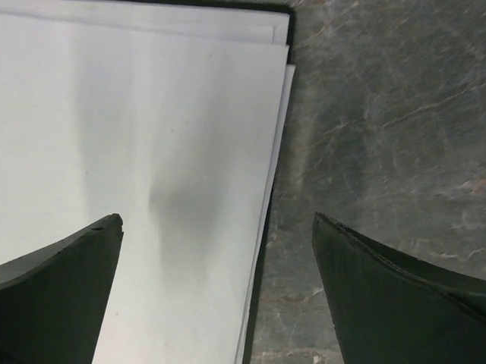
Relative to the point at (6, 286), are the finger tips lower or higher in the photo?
Higher.
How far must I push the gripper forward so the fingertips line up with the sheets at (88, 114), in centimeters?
5.6
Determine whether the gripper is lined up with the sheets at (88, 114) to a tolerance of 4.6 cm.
No.
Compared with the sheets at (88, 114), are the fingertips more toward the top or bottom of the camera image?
Bottom.
